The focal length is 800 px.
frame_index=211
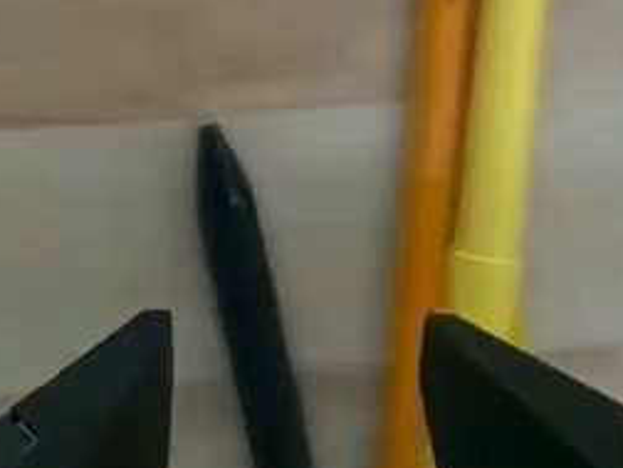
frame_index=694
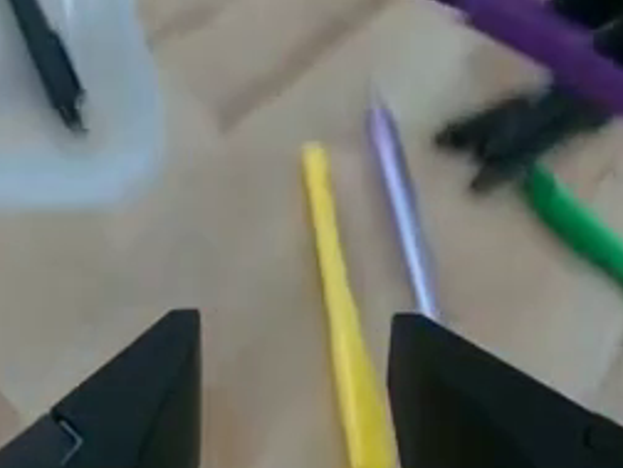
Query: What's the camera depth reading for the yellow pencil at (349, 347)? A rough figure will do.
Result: Around 287 millimeters
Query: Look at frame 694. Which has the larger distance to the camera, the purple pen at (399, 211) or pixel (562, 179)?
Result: Pixel (562, 179)
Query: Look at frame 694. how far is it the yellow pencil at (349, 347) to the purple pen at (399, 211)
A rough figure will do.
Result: Around 67 millimeters
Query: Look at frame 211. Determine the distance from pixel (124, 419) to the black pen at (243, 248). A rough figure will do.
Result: Around 51 millimeters
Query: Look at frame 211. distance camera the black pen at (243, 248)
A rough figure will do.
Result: Around 125 millimeters
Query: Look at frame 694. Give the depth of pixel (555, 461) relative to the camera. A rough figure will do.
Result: Around 69 millimeters
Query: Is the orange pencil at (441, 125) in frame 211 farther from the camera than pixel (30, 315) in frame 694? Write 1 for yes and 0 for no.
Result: 0
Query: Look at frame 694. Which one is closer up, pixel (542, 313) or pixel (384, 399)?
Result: Pixel (384, 399)
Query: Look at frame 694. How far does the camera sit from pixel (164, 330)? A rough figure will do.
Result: Around 100 millimeters
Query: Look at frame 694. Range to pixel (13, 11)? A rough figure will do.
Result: Around 274 millimeters
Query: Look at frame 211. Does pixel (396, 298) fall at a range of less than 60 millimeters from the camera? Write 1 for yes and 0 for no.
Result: 0
